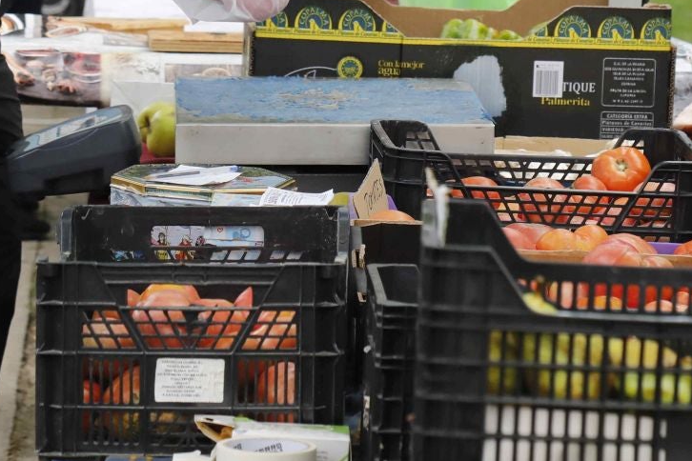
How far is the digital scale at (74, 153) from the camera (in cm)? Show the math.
Endpoints: (8, 166), (141, 145)
True size ≈ 23.8 cm
Apparent size = √((141 − 8)² + (166 − 145)²) = 135 px
Focal length ≈ 3810 px
Distance from the camera = focal length × true size ÷ apparent size = 3810 × 23.8 ÷ 135 = 671.7 cm
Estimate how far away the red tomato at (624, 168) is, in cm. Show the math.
Endpoints: (590, 168), (651, 168)
True size ≈ 10.2 cm
Apparent size = 651 − 590 = 61 px
Distance from the camera = focal length × true size ÷ apparent size = 3810 × 10.2 ÷ 61 = 637.1 cm
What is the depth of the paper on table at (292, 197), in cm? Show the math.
Endpoints: (260, 196), (335, 198)
True size ≈ 12.1 cm
Apparent size = √((335 − 260)² + (198 − 196)²) = 75 px
Distance from the camera = focal length × true size ÷ apparent size = 3810 × 12.1 ÷ 75 = 614.7 cm
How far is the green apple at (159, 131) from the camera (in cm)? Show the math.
Endpoints: (157, 100), (155, 160)
True size ≈ 11.2 cm
Apparent size = √((157 − 155)² + (160 − 100)²) = 60 px
Distance from the camera = focal length × true size ÷ apparent size = 3810 × 11.2 ÷ 60 = 711.2 cm
